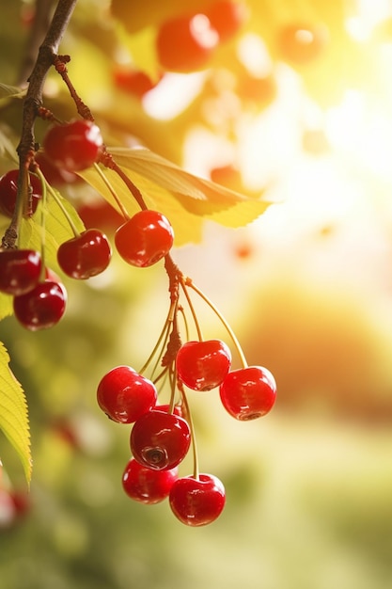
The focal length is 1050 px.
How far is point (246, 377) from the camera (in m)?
0.393
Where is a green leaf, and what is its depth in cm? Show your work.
Pixel: (174, 193)
Edges: (82, 172), (253, 219)
Span in pixels = √((253 − 82)² + (219 − 172)²) = 177 px
Actual span ≈ 6.9 cm
Distance = focal length × actual span / span in pixels = 1050 × 6.9 / 177 = 40.9 cm
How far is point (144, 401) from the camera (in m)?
0.391
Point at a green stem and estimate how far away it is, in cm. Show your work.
Pixel: (222, 321)
Edges: (190, 278), (247, 365)
Span in pixels = √((247 − 190)² + (365 − 278)²) = 104 px
Actual span ≈ 3.6 cm
Distance = focal length × actual span / span in pixels = 1050 × 3.6 / 104 = 36.3 cm
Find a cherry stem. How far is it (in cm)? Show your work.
Pixel: (43, 223)
Edges: (39, 169), (43, 279)
Span in pixels = √((43 − 39)² + (279 − 169)²) = 110 px
Actual span ≈ 3.6 cm
Distance = focal length × actual span / span in pixels = 1050 × 3.6 / 110 = 34.4 cm
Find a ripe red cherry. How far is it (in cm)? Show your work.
Pixel: (160, 439)
Edges: (132, 452), (189, 428)
Span in pixels = √((189 − 132)² + (452 − 428)²) = 62 px
Actual span ≈ 2.2 cm
Distance = focal length × actual span / span in pixels = 1050 × 2.2 / 62 = 37.3 cm
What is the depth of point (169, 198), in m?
0.443
